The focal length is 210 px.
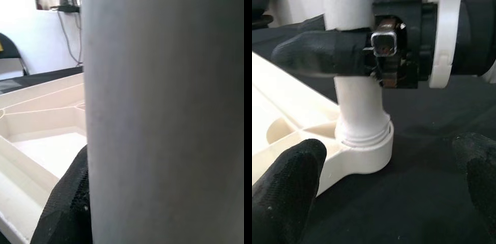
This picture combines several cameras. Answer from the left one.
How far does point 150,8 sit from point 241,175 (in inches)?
1.89

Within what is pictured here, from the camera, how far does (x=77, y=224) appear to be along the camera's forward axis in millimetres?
60

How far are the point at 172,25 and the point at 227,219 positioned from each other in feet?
0.189

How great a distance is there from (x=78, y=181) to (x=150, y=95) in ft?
0.123

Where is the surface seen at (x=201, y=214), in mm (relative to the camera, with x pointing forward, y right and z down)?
(60, 23, 27)

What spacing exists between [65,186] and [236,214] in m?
0.053

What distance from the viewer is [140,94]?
0.048 m

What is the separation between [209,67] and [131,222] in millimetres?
49

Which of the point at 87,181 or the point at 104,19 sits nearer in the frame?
the point at 104,19

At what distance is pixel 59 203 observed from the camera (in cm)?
6.2

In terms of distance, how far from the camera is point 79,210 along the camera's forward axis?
0.062 meters

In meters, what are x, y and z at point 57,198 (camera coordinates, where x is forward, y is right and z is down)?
(0.064, -0.020, 0.023)

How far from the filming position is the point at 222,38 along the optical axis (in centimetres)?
4.1

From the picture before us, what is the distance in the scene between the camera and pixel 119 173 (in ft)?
0.190

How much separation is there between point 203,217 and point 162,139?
0.029 metres

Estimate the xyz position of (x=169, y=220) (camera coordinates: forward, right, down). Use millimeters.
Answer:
(61, 14, 29)

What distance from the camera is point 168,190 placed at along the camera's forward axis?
0.189 feet

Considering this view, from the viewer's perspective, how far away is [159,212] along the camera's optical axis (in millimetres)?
61

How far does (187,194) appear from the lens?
0.189 ft
